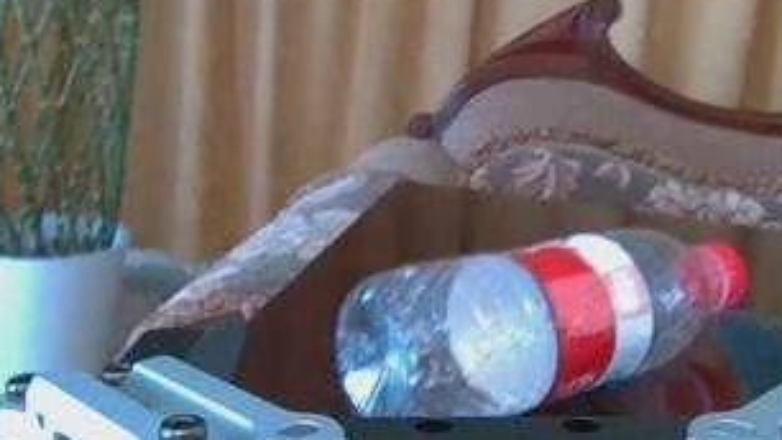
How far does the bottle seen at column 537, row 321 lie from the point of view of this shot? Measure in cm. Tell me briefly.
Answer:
37.6 centimetres from the camera.
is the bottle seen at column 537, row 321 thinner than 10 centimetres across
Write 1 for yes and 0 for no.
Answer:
1
